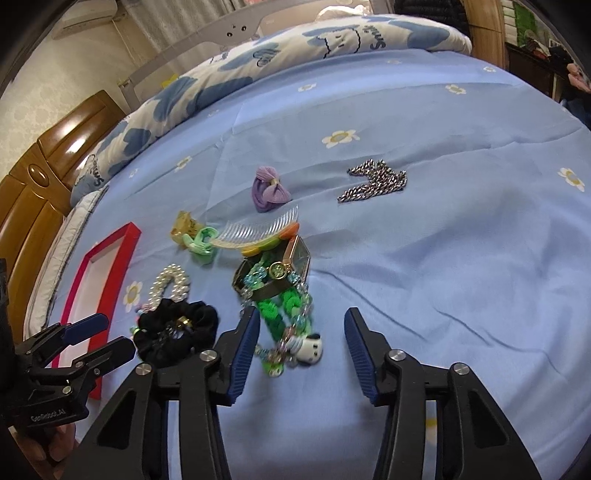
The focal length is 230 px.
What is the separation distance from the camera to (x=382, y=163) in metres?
0.22

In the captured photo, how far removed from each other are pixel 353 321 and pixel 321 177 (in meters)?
0.17

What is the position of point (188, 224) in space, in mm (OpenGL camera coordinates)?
(-129, 34, -239)

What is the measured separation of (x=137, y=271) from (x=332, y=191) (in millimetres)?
277

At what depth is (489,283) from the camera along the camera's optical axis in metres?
0.11

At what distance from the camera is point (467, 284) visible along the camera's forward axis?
0.12 m

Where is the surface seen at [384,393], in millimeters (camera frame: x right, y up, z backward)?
(29, -48, -64)

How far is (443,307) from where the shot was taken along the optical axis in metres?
0.12

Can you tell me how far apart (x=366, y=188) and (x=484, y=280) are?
0.446 ft

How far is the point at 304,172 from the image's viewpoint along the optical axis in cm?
24.2

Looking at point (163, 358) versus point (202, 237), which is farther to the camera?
point (202, 237)

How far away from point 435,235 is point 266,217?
0.516 feet

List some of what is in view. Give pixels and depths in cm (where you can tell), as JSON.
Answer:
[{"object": "watch", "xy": [292, 259], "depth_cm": 15.8}, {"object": "green braided cord", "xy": [271, 312]}]

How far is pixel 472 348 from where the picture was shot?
9.5 cm

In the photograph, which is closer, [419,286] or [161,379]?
[161,379]

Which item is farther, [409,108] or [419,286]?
[409,108]

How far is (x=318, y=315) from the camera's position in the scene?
149 mm

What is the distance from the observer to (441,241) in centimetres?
14.4
